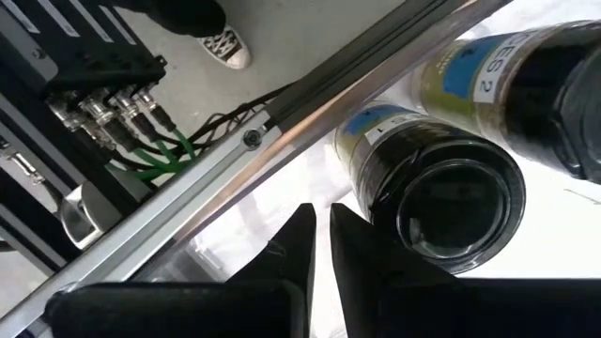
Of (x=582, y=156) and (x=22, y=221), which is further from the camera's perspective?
(x=22, y=221)

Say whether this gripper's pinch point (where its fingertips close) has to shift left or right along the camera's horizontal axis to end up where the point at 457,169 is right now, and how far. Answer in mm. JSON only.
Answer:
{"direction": "right", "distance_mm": 35}

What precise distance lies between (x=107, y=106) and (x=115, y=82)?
0.083 feet

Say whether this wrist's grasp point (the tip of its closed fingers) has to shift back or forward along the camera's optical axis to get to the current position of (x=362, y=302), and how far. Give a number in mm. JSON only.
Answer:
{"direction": "back", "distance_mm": 37}

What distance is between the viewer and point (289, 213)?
210mm

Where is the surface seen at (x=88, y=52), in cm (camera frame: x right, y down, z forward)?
(-16.8, -9.4, 24.3)

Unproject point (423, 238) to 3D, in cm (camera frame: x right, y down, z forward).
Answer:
(3.8, 2.1, 9.1)

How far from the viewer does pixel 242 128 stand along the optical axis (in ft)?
0.601

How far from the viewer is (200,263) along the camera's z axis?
8.77 inches

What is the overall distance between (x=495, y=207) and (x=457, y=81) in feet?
0.193

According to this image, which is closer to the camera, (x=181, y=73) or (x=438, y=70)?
(x=438, y=70)

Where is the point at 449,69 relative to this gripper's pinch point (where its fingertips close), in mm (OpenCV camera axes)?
(57, -63, 26)

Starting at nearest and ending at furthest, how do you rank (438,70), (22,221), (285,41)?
(438,70) → (22,221) → (285,41)

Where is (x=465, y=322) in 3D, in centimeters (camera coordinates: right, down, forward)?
(2.0, 1.9, 3.7)

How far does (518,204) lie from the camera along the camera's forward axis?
8.9 cm

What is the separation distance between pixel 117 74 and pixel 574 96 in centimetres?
30.3

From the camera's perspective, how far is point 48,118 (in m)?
0.190

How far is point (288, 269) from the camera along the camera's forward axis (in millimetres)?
63

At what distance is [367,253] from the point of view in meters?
0.070

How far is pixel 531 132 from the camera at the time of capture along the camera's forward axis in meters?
0.086

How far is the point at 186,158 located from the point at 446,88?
0.340 meters

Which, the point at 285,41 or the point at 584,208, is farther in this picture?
the point at 285,41

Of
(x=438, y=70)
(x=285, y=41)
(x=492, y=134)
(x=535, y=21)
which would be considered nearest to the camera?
(x=492, y=134)

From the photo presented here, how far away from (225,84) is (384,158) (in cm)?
103.1

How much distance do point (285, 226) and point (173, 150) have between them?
1.030 ft

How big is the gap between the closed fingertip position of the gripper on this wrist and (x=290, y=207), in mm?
101

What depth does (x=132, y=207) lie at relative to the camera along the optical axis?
20.3 cm
